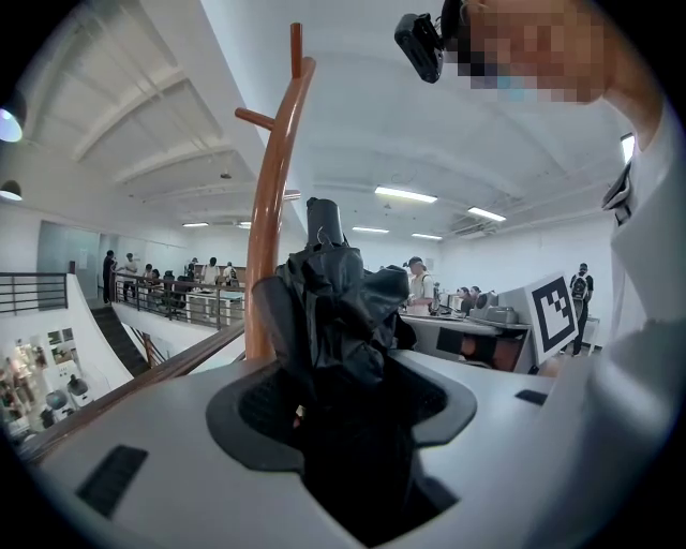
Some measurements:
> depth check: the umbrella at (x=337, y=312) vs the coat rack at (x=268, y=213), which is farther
The coat rack sits farther back.
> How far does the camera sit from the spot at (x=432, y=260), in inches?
That's 220 in.
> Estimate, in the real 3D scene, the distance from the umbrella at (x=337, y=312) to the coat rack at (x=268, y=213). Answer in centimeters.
I'd say 13 cm.
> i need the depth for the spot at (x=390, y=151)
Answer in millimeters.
That's 2646 mm.
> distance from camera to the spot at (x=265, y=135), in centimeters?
Looks like 85 cm.
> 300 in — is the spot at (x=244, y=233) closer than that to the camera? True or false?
true
